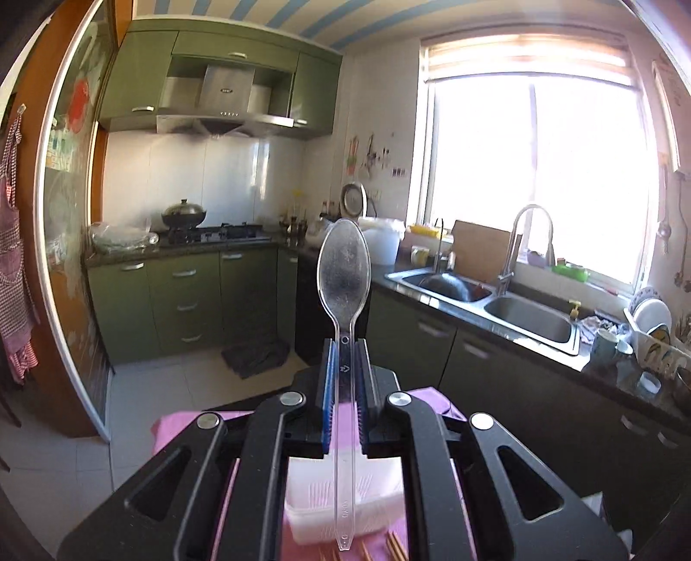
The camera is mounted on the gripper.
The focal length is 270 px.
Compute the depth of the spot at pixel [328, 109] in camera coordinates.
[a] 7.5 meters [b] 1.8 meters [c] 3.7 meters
[b] 1.8 meters
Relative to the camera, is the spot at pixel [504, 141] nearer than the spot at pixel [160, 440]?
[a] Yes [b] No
[b] No
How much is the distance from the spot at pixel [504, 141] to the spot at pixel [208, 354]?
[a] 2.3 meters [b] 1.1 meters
[a] 2.3 meters
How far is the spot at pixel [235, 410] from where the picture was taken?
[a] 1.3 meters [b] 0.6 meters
[a] 1.3 meters
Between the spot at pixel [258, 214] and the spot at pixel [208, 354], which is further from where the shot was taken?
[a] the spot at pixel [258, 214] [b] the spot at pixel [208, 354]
[a] the spot at pixel [258, 214]
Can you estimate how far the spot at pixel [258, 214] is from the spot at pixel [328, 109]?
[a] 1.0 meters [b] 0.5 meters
[a] 1.0 meters
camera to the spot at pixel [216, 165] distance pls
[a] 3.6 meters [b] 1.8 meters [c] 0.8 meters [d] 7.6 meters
[b] 1.8 meters
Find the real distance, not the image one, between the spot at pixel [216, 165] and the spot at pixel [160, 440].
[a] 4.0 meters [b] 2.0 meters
[b] 2.0 meters
